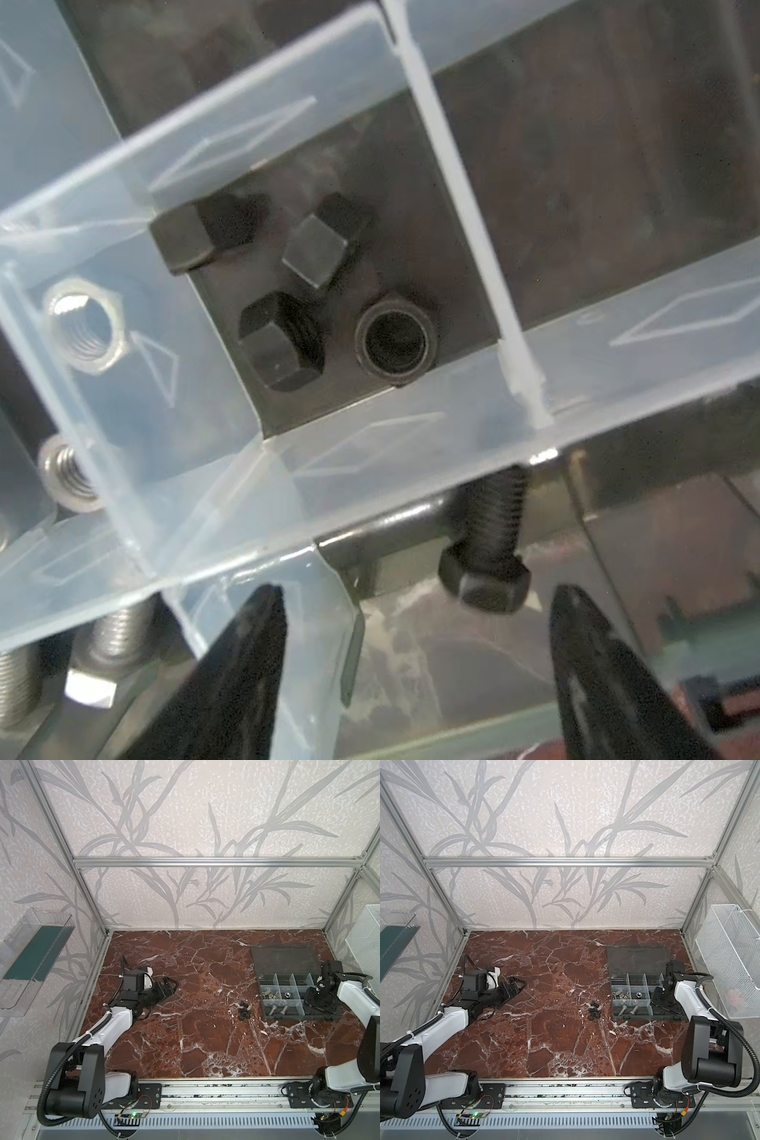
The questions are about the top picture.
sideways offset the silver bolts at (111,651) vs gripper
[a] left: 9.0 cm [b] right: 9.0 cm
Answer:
[a] left: 9.0 cm
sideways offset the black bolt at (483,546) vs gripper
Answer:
right: 1.7 cm
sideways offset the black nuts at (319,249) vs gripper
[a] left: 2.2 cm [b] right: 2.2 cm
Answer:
[a] left: 2.2 cm
